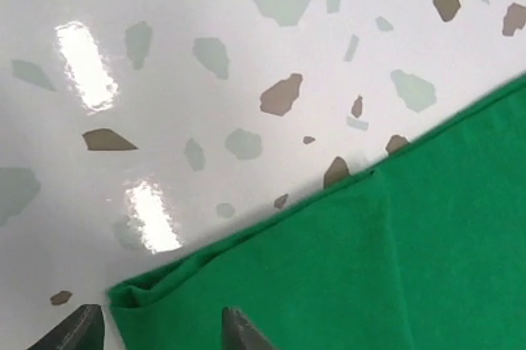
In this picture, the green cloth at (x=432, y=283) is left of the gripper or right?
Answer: right
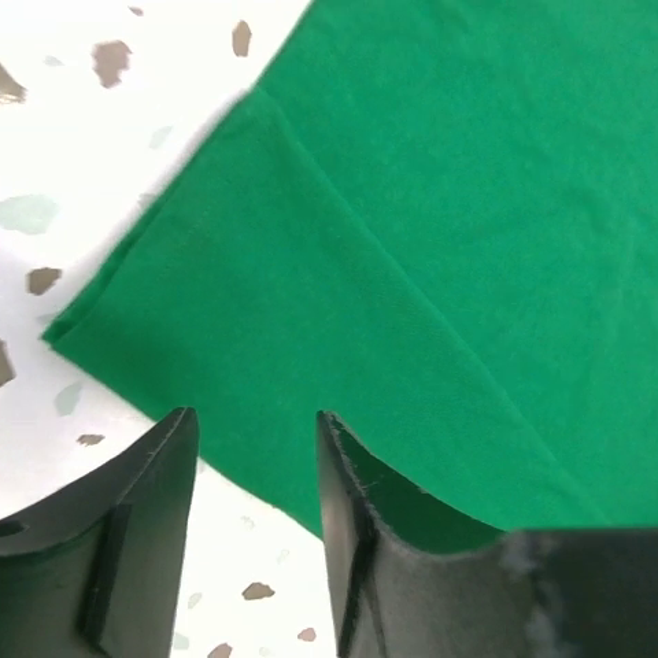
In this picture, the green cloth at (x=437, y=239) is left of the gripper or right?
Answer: right
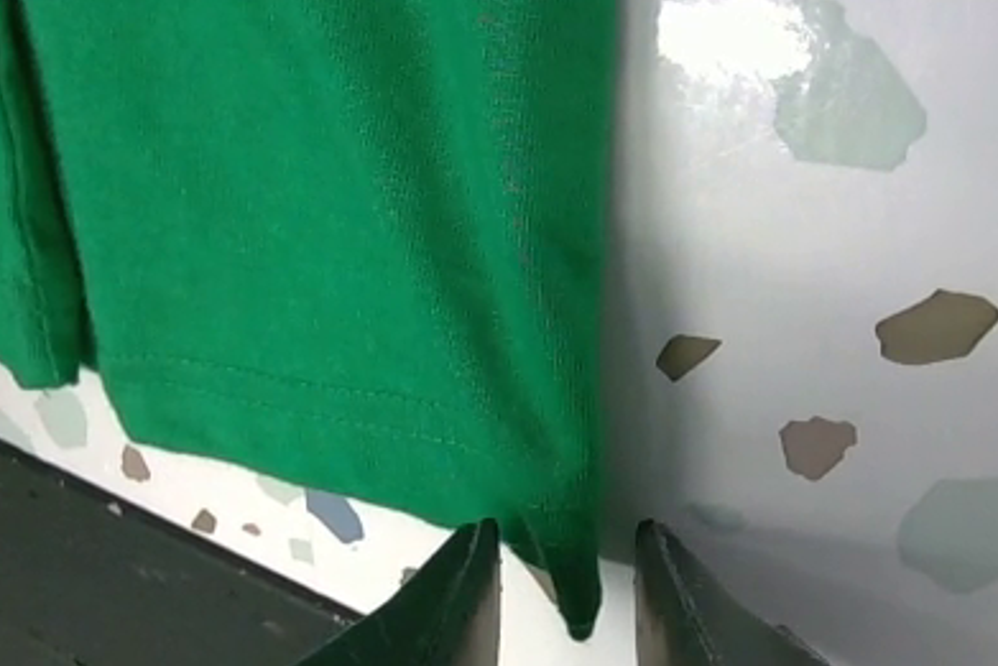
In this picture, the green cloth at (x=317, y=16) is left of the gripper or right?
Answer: left
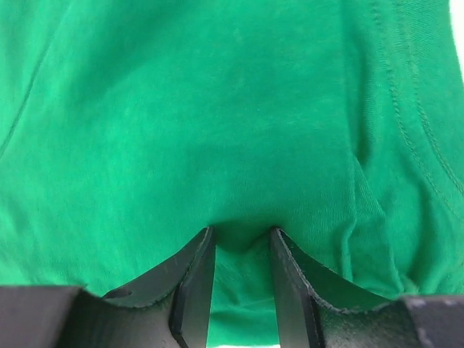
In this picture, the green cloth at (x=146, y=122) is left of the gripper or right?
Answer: left
